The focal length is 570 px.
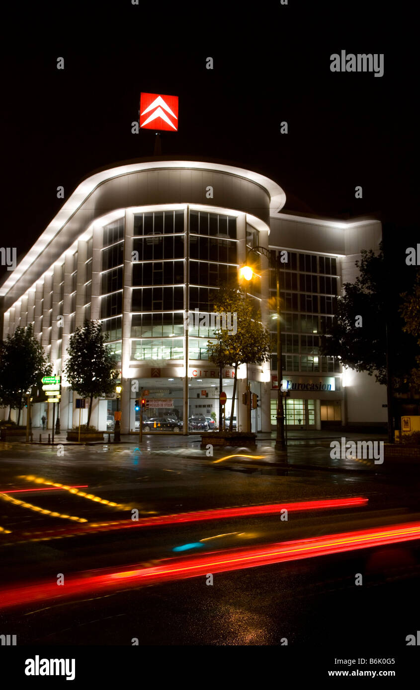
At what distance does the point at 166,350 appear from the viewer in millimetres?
50250

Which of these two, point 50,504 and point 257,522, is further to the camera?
point 50,504

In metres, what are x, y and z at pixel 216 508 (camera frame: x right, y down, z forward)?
(0.13, 3.03, 10.48)

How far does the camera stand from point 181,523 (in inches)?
355

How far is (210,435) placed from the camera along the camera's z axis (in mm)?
31562

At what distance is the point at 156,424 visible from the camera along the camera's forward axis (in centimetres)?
5044

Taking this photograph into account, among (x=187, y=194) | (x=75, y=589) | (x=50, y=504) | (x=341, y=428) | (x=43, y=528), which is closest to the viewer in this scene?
(x=75, y=589)

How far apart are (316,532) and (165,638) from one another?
4338 millimetres

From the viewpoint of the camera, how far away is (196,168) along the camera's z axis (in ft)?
168

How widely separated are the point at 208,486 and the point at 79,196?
49893 mm

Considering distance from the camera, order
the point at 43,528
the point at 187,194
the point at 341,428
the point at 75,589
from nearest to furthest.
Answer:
the point at 75,589
the point at 43,528
the point at 187,194
the point at 341,428

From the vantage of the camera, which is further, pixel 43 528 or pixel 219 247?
pixel 219 247

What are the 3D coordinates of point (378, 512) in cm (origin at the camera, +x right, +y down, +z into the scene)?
(296, 293, 992)

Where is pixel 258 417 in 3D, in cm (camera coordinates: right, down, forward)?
(474, 703, 5516)

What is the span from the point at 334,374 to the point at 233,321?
33.9 m

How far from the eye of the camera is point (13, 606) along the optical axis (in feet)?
16.4

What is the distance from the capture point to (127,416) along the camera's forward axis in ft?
162

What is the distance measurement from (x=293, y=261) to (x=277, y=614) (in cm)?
5980

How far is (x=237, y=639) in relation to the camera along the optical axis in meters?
4.18

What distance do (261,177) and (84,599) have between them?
51625mm

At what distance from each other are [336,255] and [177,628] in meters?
63.4

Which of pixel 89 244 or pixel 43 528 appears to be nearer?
pixel 43 528

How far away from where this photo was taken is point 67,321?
65688 mm
